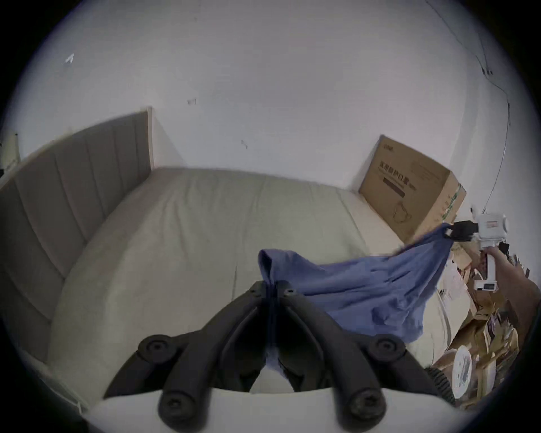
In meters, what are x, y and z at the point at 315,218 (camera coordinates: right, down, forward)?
(0.201, 0.005, 0.700)

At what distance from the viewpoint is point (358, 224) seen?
745 mm

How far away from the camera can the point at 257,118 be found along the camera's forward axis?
78.7cm

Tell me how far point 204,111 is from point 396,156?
1.211 meters

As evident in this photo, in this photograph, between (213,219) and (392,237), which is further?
(392,237)

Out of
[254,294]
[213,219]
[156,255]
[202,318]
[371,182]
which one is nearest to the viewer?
[254,294]

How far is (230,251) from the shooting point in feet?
1.507

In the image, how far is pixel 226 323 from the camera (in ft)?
0.207

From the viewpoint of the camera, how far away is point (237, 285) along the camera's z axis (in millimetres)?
379

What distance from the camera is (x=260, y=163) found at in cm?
95.8

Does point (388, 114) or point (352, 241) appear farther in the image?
point (388, 114)

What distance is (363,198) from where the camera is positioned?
108.6 centimetres

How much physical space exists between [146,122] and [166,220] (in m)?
0.645

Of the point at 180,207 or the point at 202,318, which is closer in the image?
the point at 202,318

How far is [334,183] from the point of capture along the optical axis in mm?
1110

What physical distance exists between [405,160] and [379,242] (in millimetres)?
576

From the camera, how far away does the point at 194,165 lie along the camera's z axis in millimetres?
896

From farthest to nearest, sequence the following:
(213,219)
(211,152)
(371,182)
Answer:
(371,182)
(211,152)
(213,219)

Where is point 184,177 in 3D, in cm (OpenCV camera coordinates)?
(-47.0, -21.9, 77.9)

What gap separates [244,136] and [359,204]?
843 millimetres

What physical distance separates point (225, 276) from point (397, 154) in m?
1.174

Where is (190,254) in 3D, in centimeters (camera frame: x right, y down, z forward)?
(-23.0, 10.8, 41.7)

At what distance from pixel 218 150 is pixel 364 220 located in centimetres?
93.4
